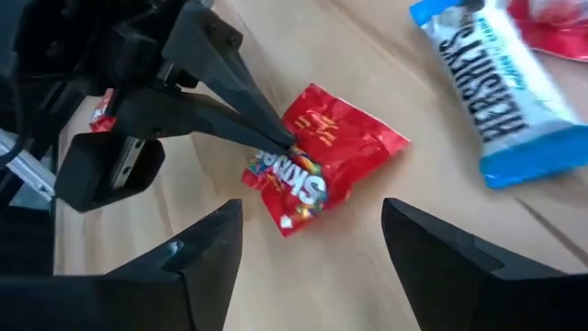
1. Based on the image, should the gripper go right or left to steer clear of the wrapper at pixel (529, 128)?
left
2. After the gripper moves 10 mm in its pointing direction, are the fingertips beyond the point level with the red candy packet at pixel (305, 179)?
no
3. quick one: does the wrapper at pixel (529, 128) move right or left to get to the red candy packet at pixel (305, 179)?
left
